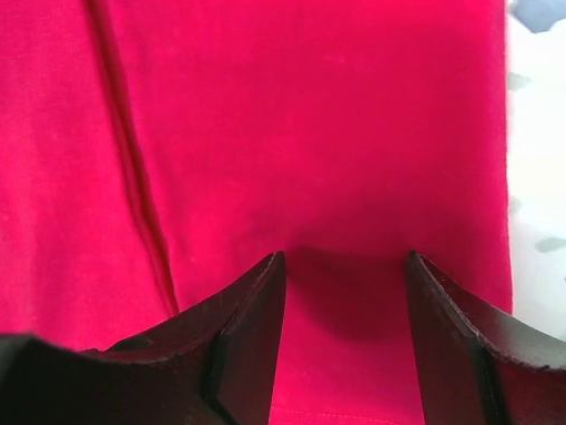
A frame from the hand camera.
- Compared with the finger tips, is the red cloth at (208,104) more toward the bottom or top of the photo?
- The red cloth at (208,104) is closer to the top edge than the finger tips.
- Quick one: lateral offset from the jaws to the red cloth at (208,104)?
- The side-to-side move that centers the gripper on the red cloth is 45 mm left.
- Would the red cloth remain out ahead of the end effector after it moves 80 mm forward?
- No.
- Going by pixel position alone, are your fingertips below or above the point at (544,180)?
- The fingertips appear below the point at (544,180) in the shot.
